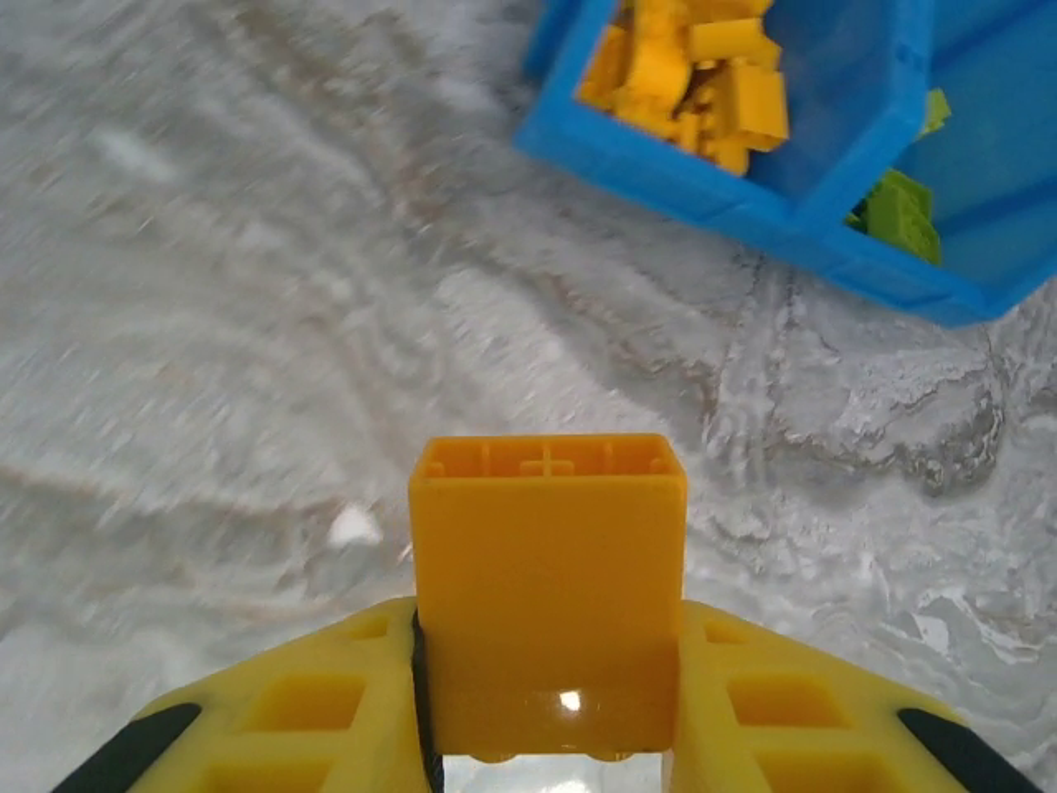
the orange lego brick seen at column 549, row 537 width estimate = 31 mm.
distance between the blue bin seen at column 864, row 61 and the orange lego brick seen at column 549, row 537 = 327 mm.
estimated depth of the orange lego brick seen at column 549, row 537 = 76 mm.
